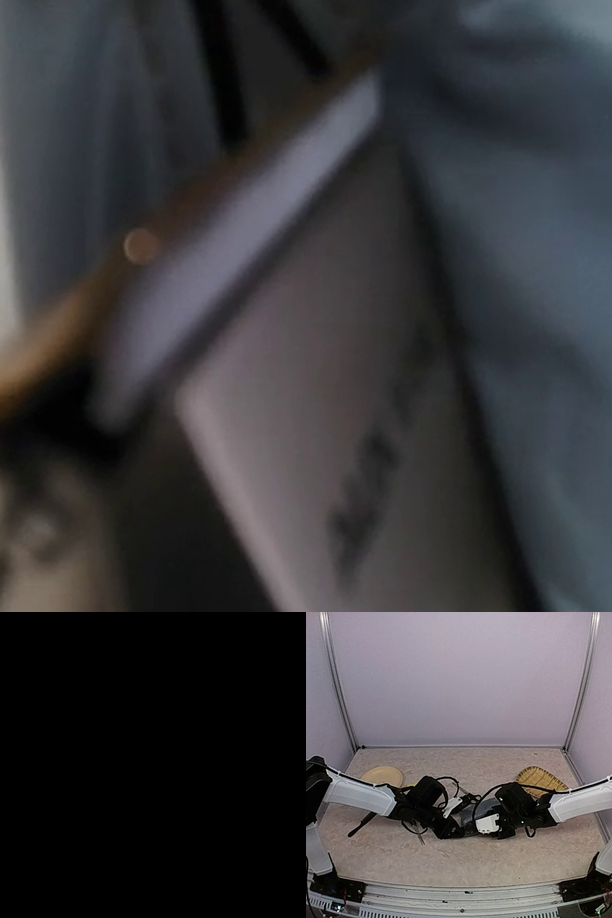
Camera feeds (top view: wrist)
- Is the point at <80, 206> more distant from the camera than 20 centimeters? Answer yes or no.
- no
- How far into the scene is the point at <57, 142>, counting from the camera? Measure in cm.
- 10.6 centimeters
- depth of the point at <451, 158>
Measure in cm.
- 6.4 centimeters
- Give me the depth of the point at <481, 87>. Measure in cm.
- 6.1 centimeters
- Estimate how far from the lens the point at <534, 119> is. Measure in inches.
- 2.3 inches
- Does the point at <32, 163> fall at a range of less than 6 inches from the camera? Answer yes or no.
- yes
